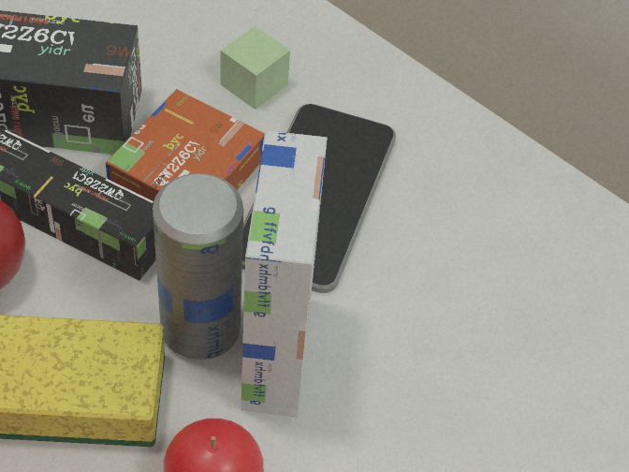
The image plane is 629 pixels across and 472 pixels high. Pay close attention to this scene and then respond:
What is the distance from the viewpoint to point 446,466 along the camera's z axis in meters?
0.803

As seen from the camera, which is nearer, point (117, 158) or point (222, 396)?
point (222, 396)

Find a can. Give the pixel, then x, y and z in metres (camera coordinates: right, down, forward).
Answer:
(198,264), at (-0.068, 0.017, 0.750)

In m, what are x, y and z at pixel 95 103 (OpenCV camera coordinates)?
(-0.153, -0.093, 0.897)

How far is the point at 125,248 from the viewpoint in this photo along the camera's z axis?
0.851 metres

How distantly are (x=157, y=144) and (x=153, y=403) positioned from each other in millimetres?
214

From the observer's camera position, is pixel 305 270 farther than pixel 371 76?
No

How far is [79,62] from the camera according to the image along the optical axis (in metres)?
0.900

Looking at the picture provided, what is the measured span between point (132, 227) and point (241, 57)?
0.177 m

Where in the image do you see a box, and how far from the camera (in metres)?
(185, 147), 0.911 metres

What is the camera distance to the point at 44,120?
36.09 inches

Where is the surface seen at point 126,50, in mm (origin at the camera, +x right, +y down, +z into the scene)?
(-134, -132, 910)

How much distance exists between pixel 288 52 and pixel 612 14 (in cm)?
25.0

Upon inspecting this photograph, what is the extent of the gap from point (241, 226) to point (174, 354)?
5.18 inches

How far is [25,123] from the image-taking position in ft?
3.022

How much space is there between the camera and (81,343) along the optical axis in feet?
2.618

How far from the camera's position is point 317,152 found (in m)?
0.733

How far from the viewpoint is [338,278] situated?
2.876 ft
